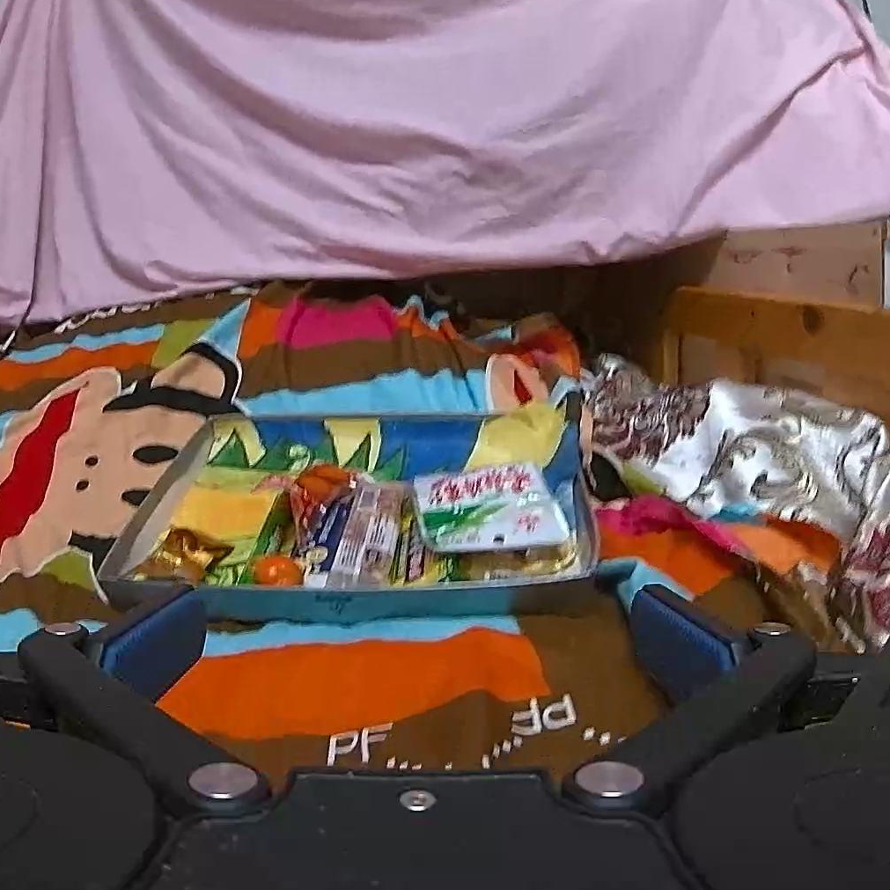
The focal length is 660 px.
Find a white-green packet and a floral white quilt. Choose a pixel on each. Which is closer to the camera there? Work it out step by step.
White-green packet: at (490, 508), depth ≈ 45.2 cm
Floral white quilt: at (851, 495), depth ≈ 34.9 cm
Comparison: 34.9 < 45.2
Answer: floral white quilt
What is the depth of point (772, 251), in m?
0.571
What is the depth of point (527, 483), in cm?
46.5
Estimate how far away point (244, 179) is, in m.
0.820
